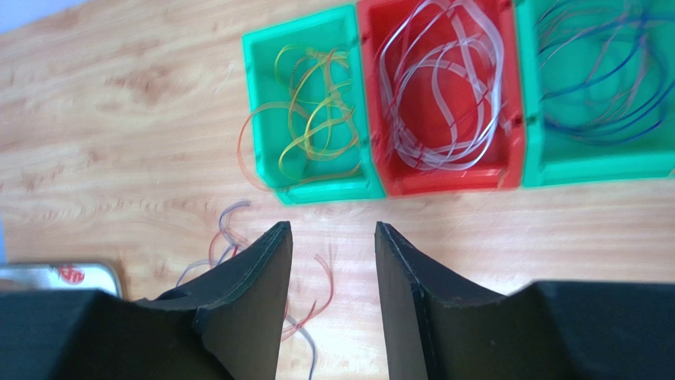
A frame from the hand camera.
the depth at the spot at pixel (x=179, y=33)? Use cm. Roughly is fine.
47 cm
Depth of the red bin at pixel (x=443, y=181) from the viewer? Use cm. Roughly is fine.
32 cm
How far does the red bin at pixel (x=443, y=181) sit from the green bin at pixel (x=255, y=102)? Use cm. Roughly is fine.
20 cm
